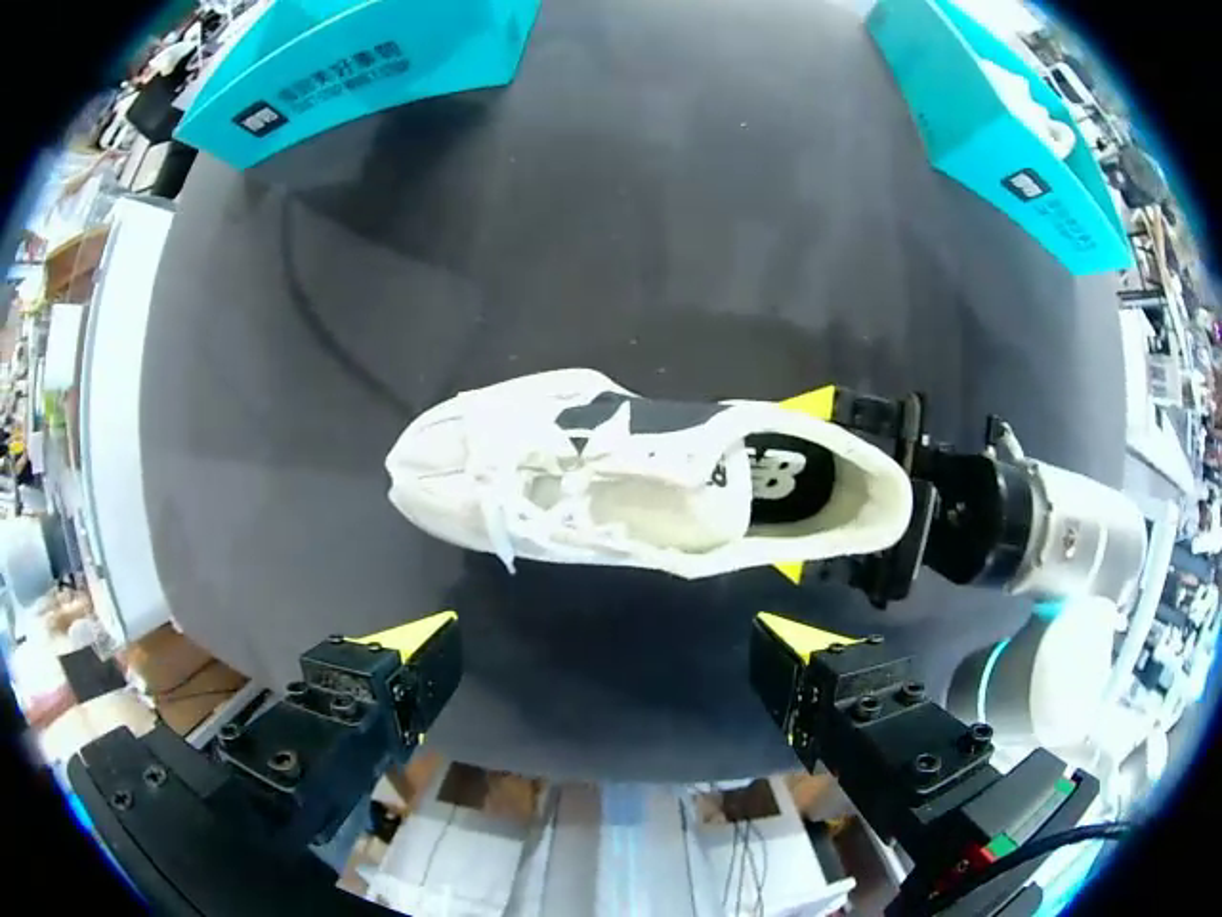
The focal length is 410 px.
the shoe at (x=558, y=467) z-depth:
0.187 metres
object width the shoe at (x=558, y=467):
0.080 metres
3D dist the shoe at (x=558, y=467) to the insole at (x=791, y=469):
0.135 metres
